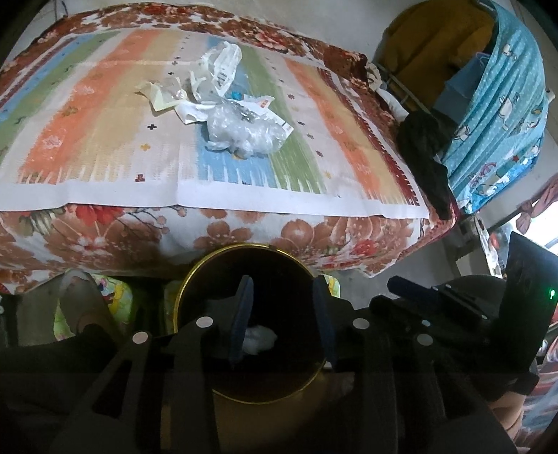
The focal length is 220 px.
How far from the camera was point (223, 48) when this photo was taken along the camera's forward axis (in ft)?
1.00

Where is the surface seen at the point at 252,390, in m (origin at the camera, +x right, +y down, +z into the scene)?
(-0.042, 0.245, 0.258)

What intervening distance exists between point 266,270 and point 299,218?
0.377ft

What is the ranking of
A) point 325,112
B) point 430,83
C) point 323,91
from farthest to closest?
point 430,83 → point 323,91 → point 325,112

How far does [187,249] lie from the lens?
30.0cm

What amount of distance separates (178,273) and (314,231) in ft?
0.86

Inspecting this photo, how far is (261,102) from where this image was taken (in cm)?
29.4

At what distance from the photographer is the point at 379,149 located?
0.64 m

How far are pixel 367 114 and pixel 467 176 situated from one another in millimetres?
679

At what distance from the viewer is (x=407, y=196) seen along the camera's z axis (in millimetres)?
552

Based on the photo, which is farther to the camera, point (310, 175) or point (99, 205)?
point (310, 175)

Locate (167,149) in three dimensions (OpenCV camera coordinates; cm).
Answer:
(-16.2, -11.3, 27.4)

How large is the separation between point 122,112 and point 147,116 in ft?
0.18

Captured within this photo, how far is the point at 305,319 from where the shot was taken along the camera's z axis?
0.38 metres

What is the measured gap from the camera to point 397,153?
2.298 feet

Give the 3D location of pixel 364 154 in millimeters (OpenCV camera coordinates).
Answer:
(240, -204, 555)

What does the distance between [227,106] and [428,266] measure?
2.06 metres

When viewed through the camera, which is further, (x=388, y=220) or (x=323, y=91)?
(x=323, y=91)

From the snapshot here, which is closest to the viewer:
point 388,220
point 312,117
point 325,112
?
point 388,220

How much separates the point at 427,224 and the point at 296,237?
1.612 feet

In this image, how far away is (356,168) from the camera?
490mm

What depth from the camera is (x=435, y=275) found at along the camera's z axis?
1645 millimetres
